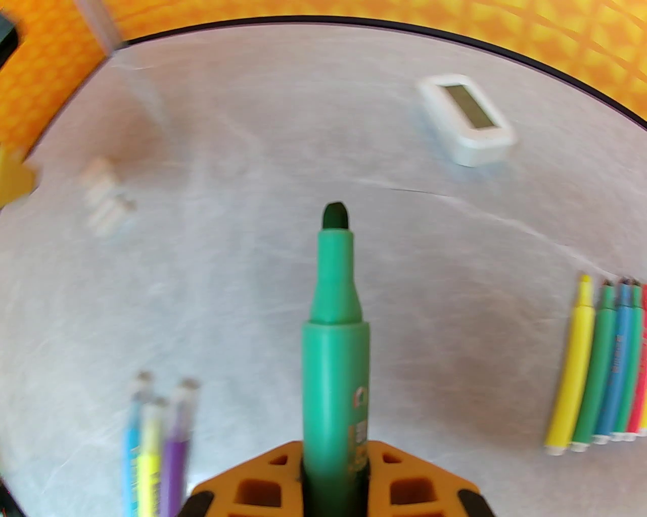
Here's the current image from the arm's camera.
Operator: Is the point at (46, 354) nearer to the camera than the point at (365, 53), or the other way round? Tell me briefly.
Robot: The point at (46, 354).
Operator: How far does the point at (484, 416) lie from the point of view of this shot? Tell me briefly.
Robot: Somewhere near 17.3 centimeters.
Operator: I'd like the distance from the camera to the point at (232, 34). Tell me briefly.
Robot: I'd say 36.0 centimeters.
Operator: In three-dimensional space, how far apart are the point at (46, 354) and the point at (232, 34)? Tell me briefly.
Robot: About 45.5 centimeters, straight-line.
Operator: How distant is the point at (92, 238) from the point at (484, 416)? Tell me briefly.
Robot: Somewhere around 35.2 centimeters.
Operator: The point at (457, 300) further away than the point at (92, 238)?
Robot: Nope.
